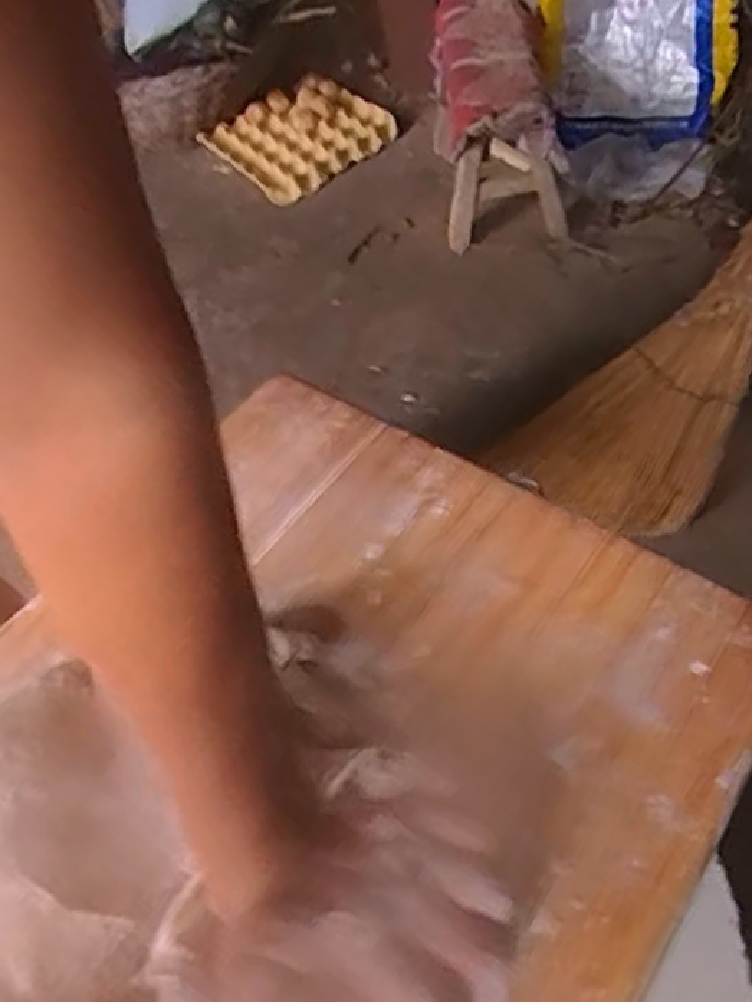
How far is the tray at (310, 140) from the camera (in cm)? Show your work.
Opposite edges: (198, 140), (398, 129)
Real size ≈ 39.6 cm
Size in pixels = √((398 − 198)² + (140 − 129)²) = 200 px
Focal length ≈ 880 px
Depth = focal length × real size / size in pixels = 880 × 39.6 / 200 = 174.2 cm
